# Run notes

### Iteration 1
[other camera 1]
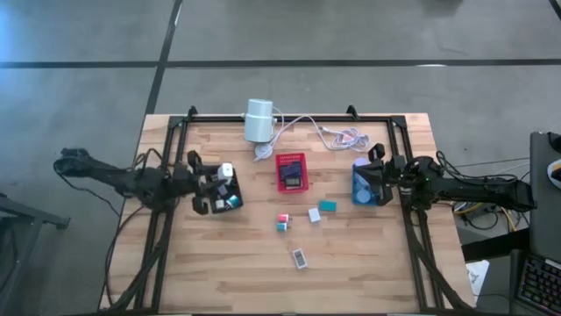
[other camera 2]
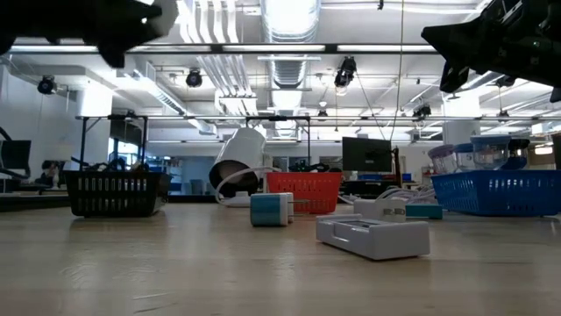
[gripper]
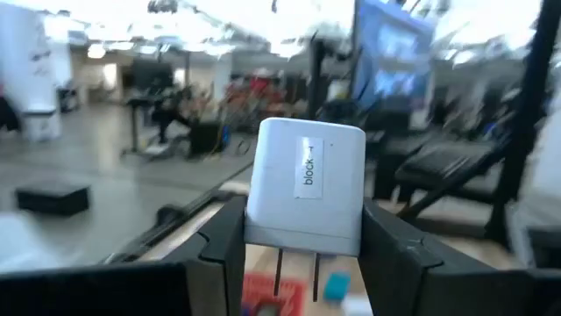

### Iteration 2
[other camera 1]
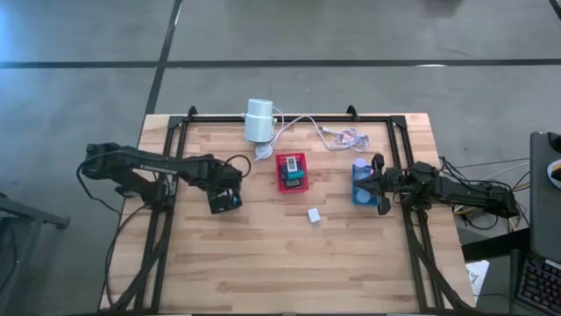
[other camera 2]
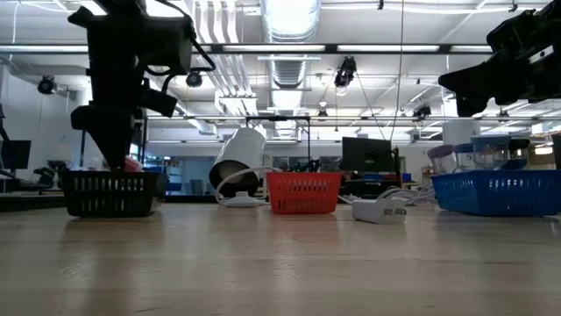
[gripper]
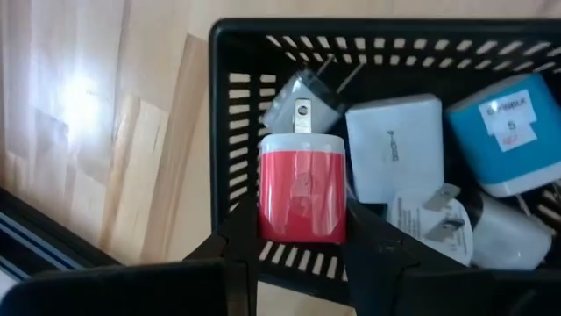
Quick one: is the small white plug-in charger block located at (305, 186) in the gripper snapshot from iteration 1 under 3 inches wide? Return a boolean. True
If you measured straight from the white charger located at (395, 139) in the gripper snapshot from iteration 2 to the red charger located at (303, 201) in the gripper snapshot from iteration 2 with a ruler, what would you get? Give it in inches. Around 1.8 inches
